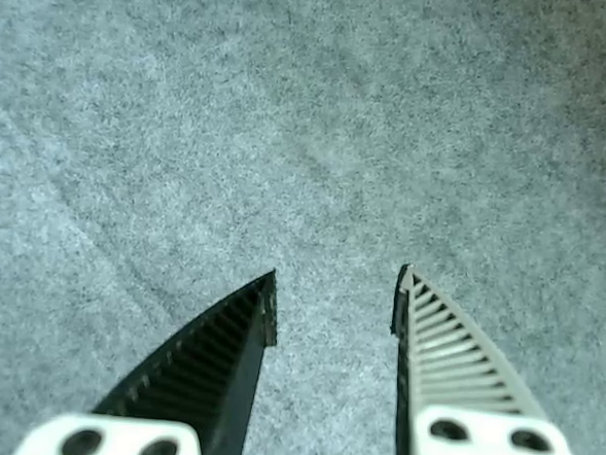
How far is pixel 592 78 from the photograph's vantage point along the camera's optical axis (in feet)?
0.695

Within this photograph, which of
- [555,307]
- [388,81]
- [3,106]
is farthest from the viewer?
[555,307]

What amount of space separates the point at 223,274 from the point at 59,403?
70 millimetres

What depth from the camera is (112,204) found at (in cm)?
16.3

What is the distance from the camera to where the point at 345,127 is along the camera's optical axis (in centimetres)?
18.3

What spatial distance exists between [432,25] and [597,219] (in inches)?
4.66

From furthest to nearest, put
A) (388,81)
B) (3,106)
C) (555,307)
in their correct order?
(555,307) > (388,81) > (3,106)

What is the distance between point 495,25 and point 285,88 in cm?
9.7

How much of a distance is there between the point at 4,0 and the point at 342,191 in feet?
0.436

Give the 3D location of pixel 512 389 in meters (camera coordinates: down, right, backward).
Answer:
(0.029, 0.037, -0.083)

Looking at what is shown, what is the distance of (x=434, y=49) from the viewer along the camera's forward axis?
0.192m

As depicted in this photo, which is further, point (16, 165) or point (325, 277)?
point (325, 277)

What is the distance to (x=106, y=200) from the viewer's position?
16.2cm

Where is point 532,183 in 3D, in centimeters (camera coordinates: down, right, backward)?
(-1.9, 10.2, -20.7)

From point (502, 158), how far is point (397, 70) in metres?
0.060

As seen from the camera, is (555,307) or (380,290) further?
(555,307)

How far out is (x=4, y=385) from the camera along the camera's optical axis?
0.156m

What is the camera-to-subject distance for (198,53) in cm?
16.8

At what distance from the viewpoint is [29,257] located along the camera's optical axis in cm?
15.7

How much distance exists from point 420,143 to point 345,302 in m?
0.072

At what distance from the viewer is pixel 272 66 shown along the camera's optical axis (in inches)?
6.89

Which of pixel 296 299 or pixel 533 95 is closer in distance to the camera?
pixel 296 299

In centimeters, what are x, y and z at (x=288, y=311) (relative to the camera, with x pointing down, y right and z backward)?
(3.2, -0.6, -18.0)
